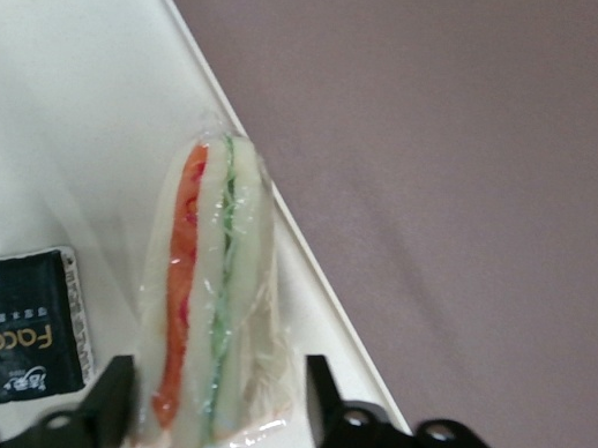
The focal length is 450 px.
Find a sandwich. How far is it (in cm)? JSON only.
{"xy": [212, 299], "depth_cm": 17.2}
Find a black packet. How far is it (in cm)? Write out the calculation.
Position in the image: (21, 327)
Edges: (14, 257), (39, 398)
Size in the image = sqrt((39 - 14)^2 + (398 - 257)^2) = 143 px
Physical size ≈ 7.2 cm
Depth = focal length * physical size / size in the image = 450 * 7.2 / 143 = 22.7 cm
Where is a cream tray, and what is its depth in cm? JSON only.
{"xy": [28, 136], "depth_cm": 24.8}
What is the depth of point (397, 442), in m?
0.103
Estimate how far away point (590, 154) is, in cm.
24.5
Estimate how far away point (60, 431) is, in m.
0.101
